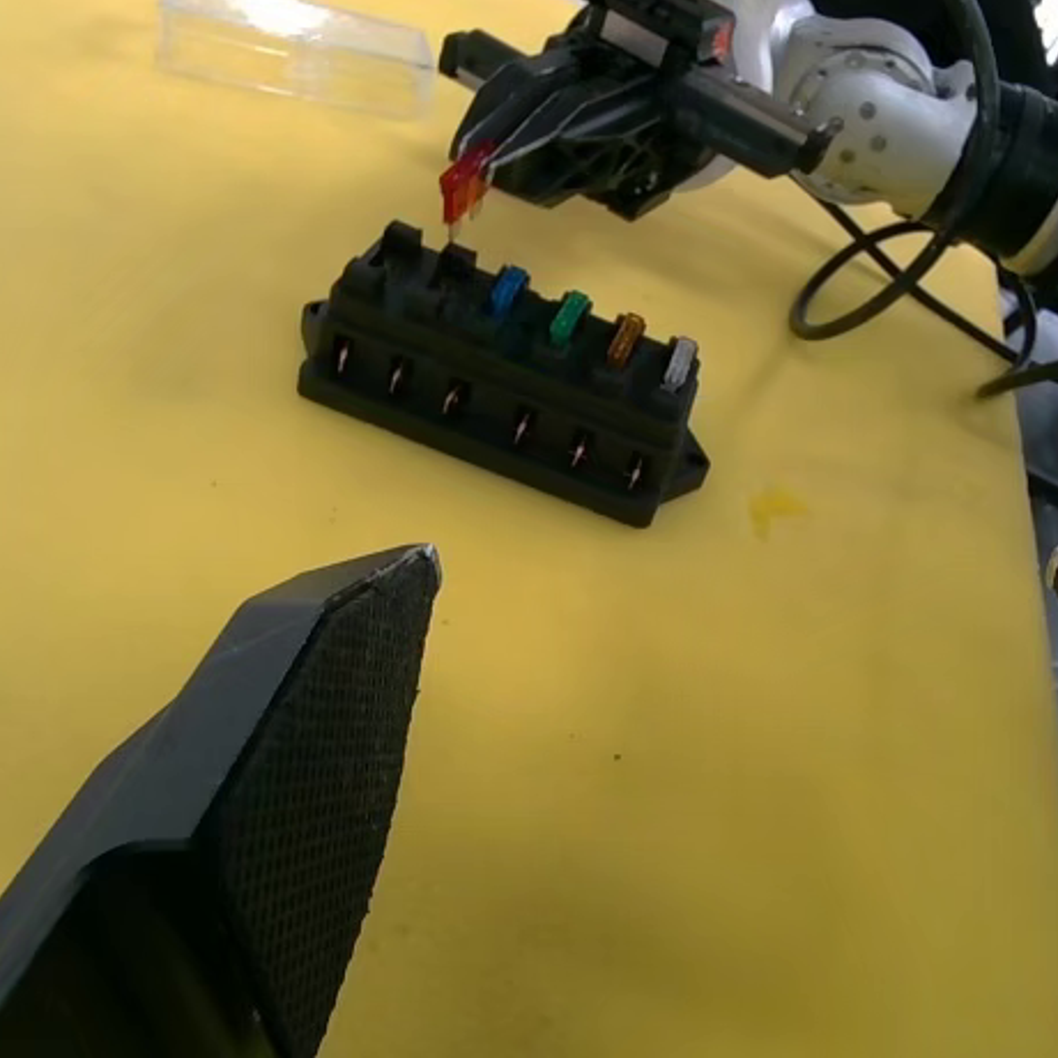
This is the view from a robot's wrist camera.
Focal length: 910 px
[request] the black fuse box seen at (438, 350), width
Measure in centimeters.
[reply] About 4.8 cm.
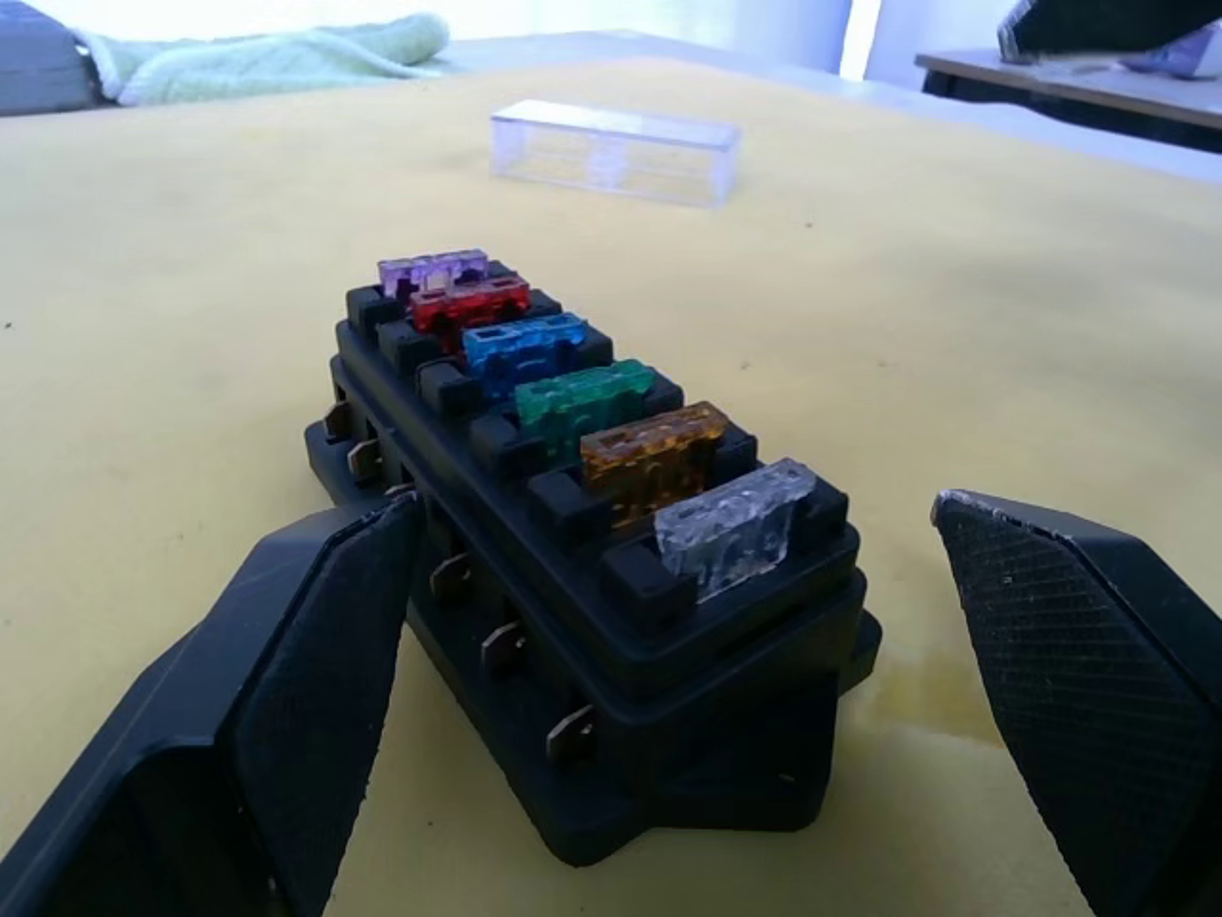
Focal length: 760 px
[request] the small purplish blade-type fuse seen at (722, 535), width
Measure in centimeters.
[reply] About 1.2 cm.
